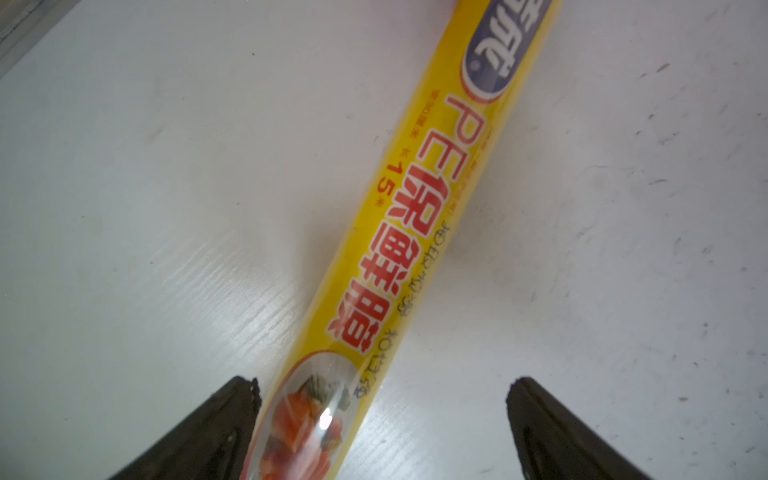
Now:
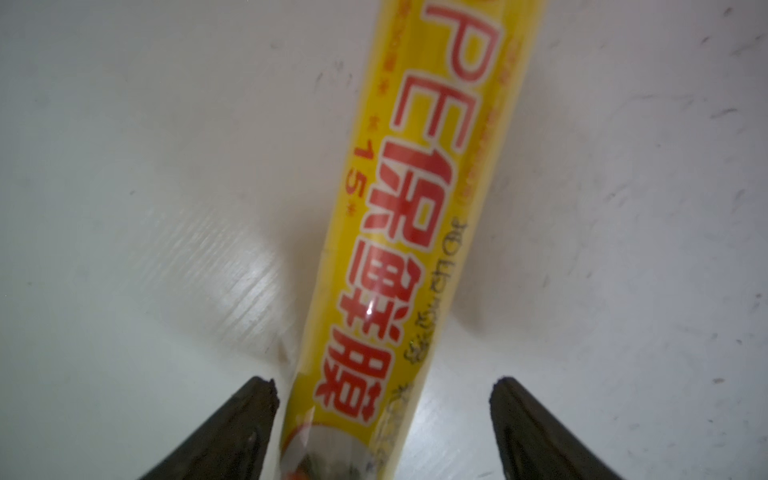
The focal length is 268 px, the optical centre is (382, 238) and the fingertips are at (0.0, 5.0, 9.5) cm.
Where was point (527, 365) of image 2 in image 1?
[516, 365]
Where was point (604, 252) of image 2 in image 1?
[577, 277]
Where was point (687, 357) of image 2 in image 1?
[652, 373]
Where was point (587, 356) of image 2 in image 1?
[568, 364]
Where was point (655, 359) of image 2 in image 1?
[625, 373]
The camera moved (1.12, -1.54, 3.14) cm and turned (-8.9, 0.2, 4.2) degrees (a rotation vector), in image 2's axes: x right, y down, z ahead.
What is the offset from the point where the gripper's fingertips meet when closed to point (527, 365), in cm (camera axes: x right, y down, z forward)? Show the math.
Match in image 1: (516, 365)
Lens distortion: small
With the camera's turn undone = (516, 365) rotated by (8.9, -0.2, -4.2) degrees = (514, 308)
Shift in y = 308 - 365 = -57 px
Pixels from centre = 308 - 238 = 70 px
Depth = (focal length * move down - pixels from centre * move ahead) / shift = (268 * (-1.54) - 70 * 3.14) / (-57) = (-412.72 - 219.8) / (-57) = -632.52 / (-57) = 11.1 cm
Right of the camera: about 6.0 cm
Down from the camera: about 4.9 cm
From the fingertips = (right, down, depth) - fingertips = (6.0, 4.9, 11.1) - (0.0, 5.0, 9.5) = (6.0, -0.1, 1.6) cm
Between the fingers? no
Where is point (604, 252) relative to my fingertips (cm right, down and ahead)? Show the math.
Match in image 1: (577, 277)
Lens distortion: small
With the camera's turn undone = (577, 277) rotated by (8.9, -0.2, -4.2) degrees = (575, 221)
Shift in y = 221 - 252 = -31 px
Pixels from centre = 221 - 238 = -17 px
Depth = (focal length * move down - pixels from centre * move ahead) / shift = (268 * (-1.54) - (-17) * 3.14) / (-31) = (-412.72 - (-53.38)) / (-31) = -359.34 / (-31) = 11.6 cm
Right of the camera = (x - centre x) * depth / focal length = (604 - 382) * 11.6 / 268 = 9.6 cm
Down from the camera = (y - centre y) * depth / focal length = (252 - 238) * 11.6 / 268 = 0.6 cm
From the fingertips = (right, down, depth) - fingertips = (9.6, 0.6, 11.6) - (0.0, 5.0, 9.5) = (9.6, -4.4, 2.1) cm
Between the fingers? no
